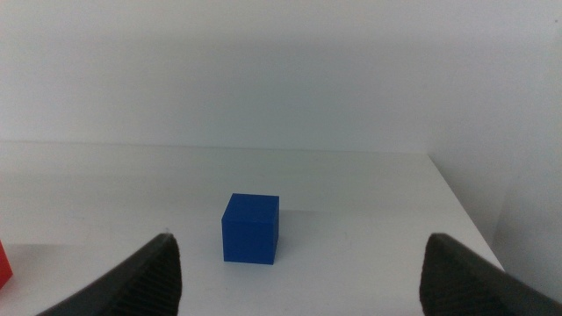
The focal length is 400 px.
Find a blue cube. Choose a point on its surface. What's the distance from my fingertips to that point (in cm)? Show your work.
Where the fingertips would meet: at (299, 267), depth ≈ 11.9 cm
Blue cube: at (250, 229), depth ≈ 37.6 cm
Ahead = object depth − fingertip depth = 37.6 − 11.9 = 25.7 cm
Right of the fingertips ≈ -3.0 cm
Down from the fingertips ≈ 3.4 cm
Straight-line distance = √(ahead² + right² + down²) = √(25.7² + (-3.0)² + 3.4²) = 26.1 cm
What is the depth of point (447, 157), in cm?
65.9
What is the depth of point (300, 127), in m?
0.646
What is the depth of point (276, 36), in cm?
58.9
